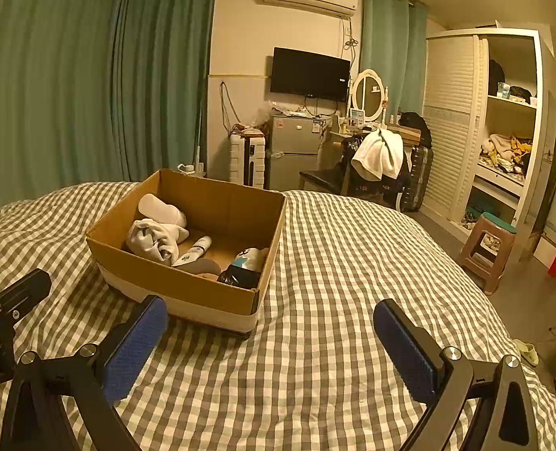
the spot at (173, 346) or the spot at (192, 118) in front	the spot at (173, 346)
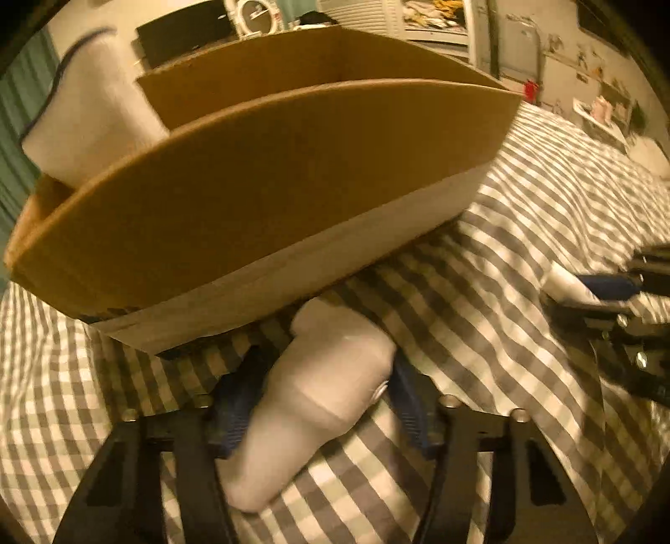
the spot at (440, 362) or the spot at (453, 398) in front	the spot at (453, 398)
